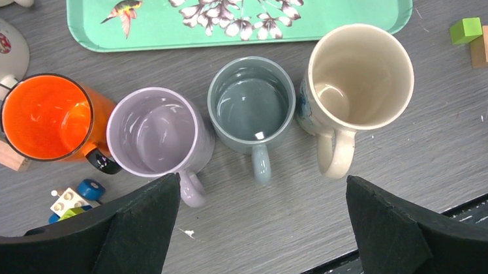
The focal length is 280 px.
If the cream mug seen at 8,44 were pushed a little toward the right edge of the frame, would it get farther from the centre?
No.
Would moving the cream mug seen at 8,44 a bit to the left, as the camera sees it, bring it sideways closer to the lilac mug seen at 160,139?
No.
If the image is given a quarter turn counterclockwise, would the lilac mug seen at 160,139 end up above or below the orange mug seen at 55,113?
Above.
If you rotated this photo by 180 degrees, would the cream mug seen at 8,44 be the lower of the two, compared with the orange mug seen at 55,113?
Yes.
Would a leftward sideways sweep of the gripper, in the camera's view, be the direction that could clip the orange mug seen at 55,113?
Yes.
